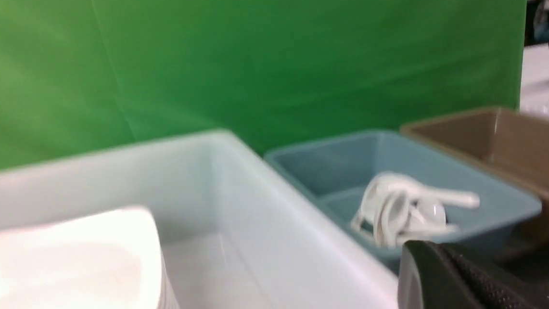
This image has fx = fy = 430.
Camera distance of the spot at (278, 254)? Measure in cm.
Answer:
42.9cm
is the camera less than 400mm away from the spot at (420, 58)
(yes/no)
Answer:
No
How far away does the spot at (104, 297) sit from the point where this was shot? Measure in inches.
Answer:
16.9in
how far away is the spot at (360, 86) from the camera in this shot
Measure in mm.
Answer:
697mm
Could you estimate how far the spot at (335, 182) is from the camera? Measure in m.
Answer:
0.704m
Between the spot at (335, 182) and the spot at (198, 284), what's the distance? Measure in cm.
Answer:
28.8cm
